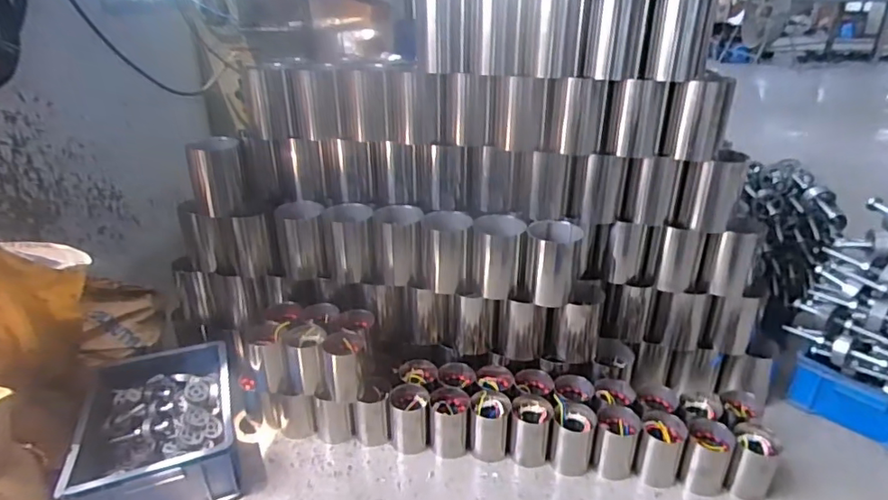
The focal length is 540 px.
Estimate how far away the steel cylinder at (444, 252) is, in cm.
129.3
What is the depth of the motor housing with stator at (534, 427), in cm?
122.4
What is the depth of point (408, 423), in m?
1.184
